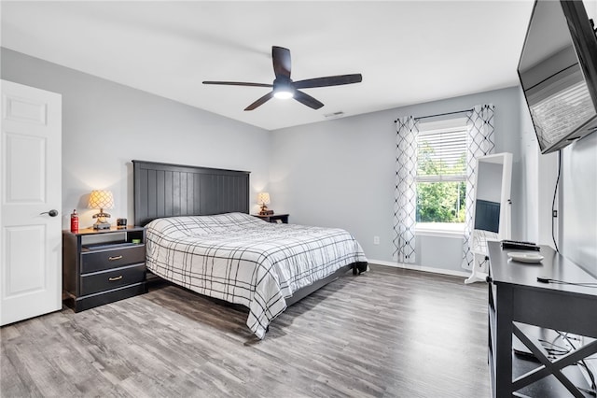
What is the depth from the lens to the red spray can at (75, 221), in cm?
286.3
